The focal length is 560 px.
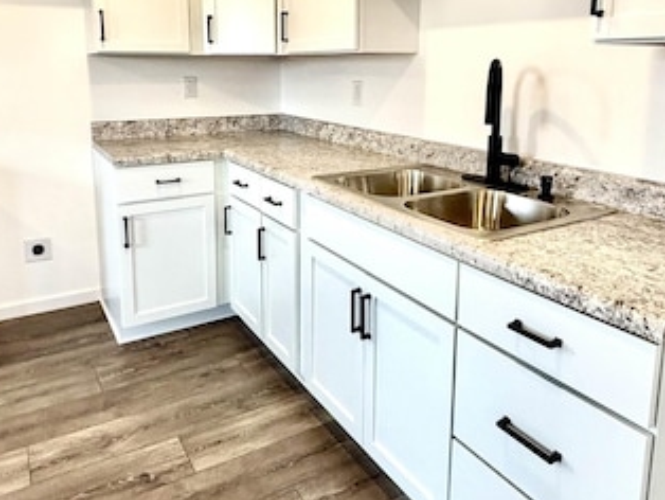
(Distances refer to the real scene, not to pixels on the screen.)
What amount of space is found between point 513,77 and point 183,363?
181 centimetres

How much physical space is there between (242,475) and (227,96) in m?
1.98

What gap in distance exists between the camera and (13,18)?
8.05 ft

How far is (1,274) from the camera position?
2.82m

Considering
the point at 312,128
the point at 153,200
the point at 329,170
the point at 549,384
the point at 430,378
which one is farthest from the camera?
the point at 312,128

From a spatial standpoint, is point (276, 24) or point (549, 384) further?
point (276, 24)

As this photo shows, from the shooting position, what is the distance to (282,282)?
2235mm

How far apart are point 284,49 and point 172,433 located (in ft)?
5.51

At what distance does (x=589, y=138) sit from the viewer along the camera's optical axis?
5.41ft

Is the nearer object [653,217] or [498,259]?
[498,259]

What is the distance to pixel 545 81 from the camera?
173 centimetres

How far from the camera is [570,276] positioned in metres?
1.11

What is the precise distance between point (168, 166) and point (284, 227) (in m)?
0.70

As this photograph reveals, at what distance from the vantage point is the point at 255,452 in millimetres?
2037

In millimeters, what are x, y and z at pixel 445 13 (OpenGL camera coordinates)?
(436, 915, -2037)

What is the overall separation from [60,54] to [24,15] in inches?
9.2

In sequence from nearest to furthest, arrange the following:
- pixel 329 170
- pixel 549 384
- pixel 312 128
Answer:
1. pixel 549 384
2. pixel 329 170
3. pixel 312 128

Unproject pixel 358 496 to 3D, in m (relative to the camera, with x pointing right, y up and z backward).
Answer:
(0.08, -0.73, -1.88)

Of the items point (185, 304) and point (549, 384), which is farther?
point (185, 304)

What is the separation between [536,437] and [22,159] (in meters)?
2.58

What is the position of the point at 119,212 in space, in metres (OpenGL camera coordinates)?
(-0.94, 0.18, -2.42)

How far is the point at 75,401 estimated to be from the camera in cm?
228

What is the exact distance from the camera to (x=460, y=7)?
1.97 meters
